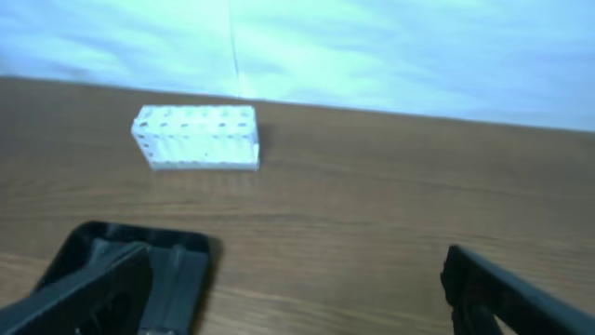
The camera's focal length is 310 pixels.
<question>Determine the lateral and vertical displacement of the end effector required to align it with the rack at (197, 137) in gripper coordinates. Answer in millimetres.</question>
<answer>154 mm to the left, 98 mm down</answer>
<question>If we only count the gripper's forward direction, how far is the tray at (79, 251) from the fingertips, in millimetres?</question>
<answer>218 mm</answer>
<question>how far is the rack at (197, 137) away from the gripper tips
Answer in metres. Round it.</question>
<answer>0.39 m</answer>
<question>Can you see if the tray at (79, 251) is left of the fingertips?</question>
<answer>yep</answer>
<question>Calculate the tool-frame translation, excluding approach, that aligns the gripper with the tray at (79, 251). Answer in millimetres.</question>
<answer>287 mm to the left, 206 mm down</answer>
